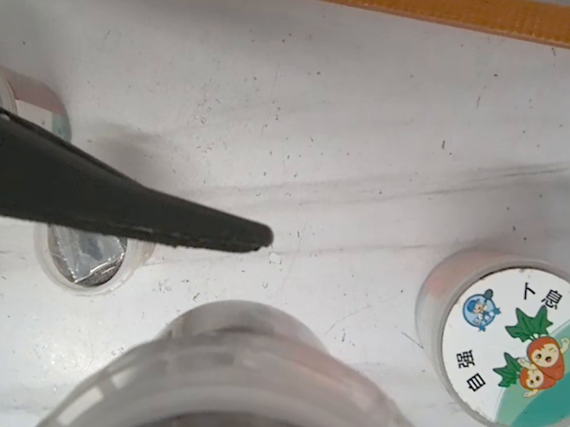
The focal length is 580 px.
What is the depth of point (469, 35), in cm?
36.7
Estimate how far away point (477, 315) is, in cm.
29.3
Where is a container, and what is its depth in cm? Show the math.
Pixel: (515, 326)
Opposite edges: (486, 423), (539, 263)
Size in the image = √((539 - 486)² + (423 - 263)²) = 169 px
True size ≈ 8.0 cm
Depth = focal length × true size / size in the image = 580 × 8.0 / 169 = 27.5 cm
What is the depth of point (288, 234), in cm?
39.7
